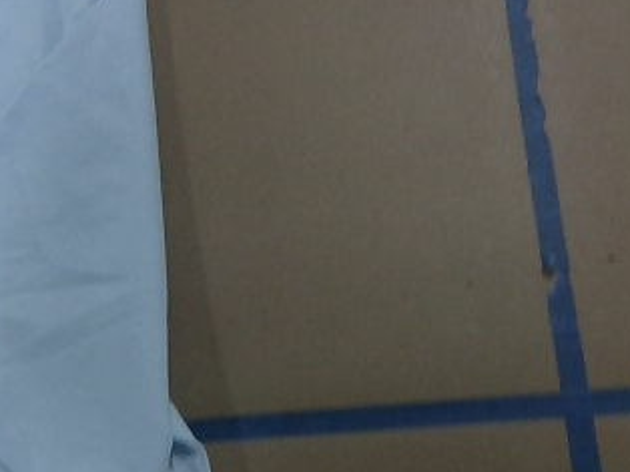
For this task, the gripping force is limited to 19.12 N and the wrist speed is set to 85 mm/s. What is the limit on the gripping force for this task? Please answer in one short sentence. The gripping force is limited to 19.12 N.
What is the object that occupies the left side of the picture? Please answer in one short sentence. It is a piece of light blue fabric, possibly a garment.
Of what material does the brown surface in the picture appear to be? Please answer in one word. Cardboard
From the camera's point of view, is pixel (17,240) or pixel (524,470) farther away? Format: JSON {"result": "pixel (17,240)"}
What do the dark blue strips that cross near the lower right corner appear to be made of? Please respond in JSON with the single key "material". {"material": "adhesive tape"}
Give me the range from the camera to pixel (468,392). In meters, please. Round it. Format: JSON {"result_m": 0.36}
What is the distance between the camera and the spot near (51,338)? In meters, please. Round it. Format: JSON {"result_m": 0.38}
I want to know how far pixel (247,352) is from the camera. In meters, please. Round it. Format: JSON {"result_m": 0.37}
